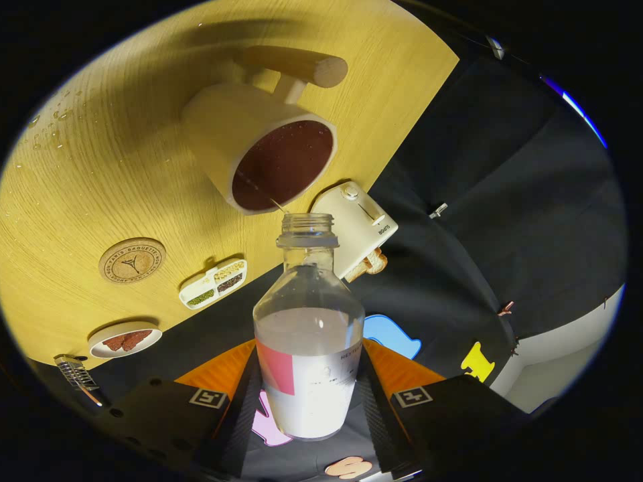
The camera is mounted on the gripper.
which is deeper the bottle located at (x=309, y=320) or the round coaster located at (x=132, y=260) round coaster
What depth would a depth sensor at the camera report for the small white toaster located at (x=357, y=225) (millimeters)? Number only. 406
the depth at the little snack tray located at (x=213, y=284) (millimeters)? Number only. 352
What distance separates pixel (x=420, y=379) from the camera (millimeters)? Number only. 76
How far back from the lens is pixel (x=347, y=269) (millimeters)? Number only. 460
How big is the depth gap between pixel (x=195, y=333) and pixel (x=157, y=244) (millimeters)? Number only. 320
So how far away from us is pixel (x=201, y=241) in this picture (millimeters)? Number only. 271
